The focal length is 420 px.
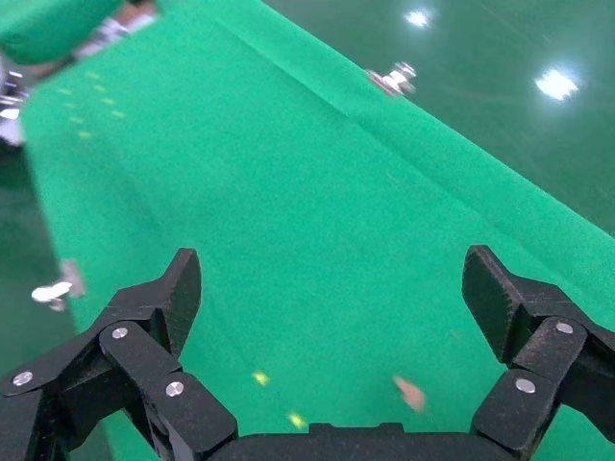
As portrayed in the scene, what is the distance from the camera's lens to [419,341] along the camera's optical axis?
44.5cm

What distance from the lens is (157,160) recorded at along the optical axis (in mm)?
692

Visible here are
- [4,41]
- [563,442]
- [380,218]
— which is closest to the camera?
[563,442]

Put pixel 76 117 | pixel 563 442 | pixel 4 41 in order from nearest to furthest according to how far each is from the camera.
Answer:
1. pixel 563 442
2. pixel 76 117
3. pixel 4 41

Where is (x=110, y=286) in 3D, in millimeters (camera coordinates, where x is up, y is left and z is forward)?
(-77, 268, 568)

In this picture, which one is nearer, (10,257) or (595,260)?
(595,260)

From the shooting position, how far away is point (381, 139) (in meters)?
0.591

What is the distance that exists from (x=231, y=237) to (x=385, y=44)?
0.426 m

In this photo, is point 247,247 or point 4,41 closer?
point 247,247

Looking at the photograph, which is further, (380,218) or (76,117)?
(76,117)

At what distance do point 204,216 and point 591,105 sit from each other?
53.9cm

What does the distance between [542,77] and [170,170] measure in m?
0.566

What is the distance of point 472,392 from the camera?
410 millimetres

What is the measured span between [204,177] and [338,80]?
0.263 m

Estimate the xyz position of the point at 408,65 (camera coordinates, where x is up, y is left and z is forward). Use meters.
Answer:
(0.263, -0.161, 0.669)

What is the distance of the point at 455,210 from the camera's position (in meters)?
0.511

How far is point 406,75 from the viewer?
66.1 centimetres

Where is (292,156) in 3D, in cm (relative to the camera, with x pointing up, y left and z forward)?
(10.9, 2.2, 61.7)

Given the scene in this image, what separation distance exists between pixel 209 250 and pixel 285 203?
12.2cm

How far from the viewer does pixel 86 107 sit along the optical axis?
2.747ft

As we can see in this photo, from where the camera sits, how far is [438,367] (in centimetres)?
42.9

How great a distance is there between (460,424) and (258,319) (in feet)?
0.804

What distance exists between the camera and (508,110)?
0.572m
